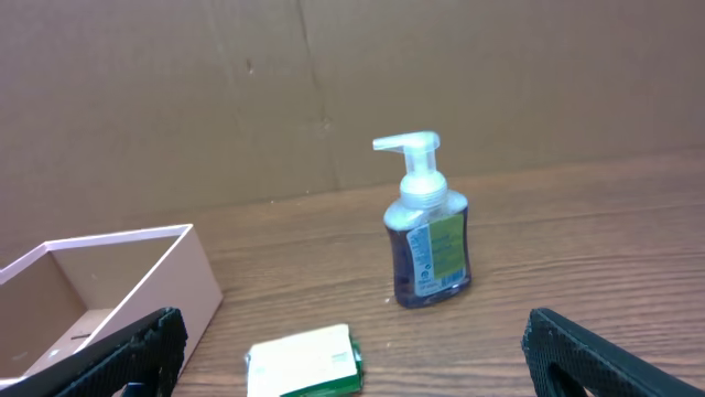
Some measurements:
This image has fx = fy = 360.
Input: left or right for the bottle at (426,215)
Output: Right.
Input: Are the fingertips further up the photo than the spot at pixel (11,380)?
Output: Yes.
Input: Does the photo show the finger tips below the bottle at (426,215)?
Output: Yes.
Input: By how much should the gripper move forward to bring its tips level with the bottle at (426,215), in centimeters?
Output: About 21.0 cm.
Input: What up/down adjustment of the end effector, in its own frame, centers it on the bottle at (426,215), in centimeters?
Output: Down 7.5 cm.
